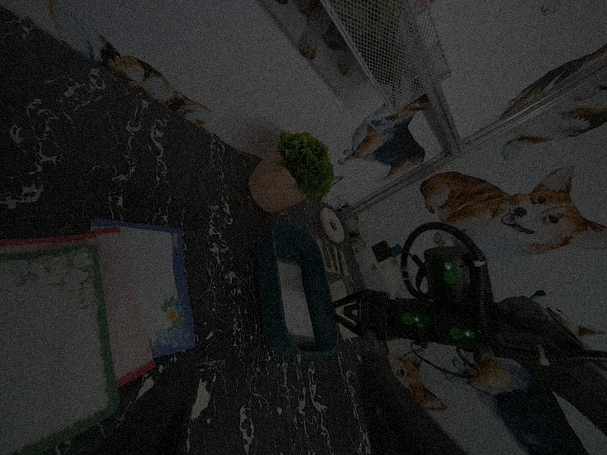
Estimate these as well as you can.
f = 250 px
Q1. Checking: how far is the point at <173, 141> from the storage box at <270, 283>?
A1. About 30.8 cm.

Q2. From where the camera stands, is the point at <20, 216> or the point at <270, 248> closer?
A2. The point at <20, 216>.

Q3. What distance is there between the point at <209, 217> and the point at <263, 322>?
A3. About 20.0 cm.

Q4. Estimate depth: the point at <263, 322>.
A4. About 44.5 cm.

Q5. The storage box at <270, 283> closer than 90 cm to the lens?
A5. Yes.

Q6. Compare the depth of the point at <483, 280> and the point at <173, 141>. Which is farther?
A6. The point at <173, 141>.

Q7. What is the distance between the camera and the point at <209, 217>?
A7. About 45.0 cm.

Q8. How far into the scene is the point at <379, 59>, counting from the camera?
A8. About 41.6 cm.

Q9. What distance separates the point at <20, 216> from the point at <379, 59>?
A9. About 51.4 cm.

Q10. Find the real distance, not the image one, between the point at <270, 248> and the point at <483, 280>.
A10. About 31.7 cm.

